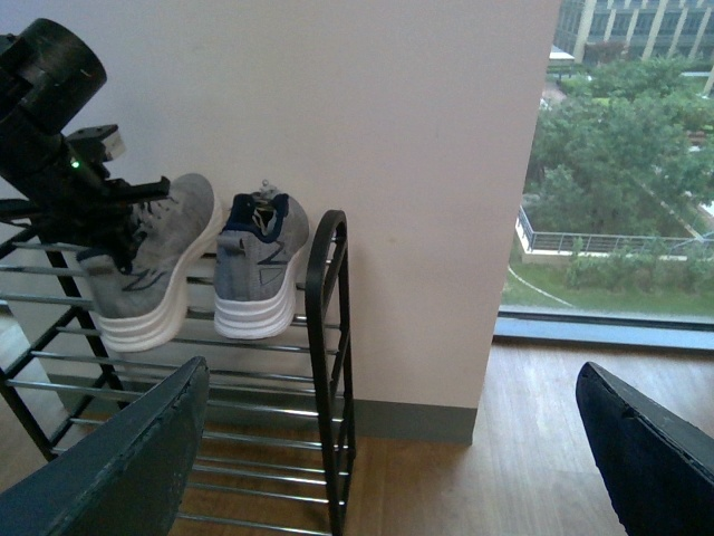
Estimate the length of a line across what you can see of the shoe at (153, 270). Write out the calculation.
True span ≈ 17.2 cm
Endpoints: (97, 319), (222, 212)
Apparent span = √((222 - 97)² + (319 - 212)²) = 165 px
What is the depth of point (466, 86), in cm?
51.0
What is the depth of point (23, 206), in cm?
35.6
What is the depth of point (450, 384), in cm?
78.7
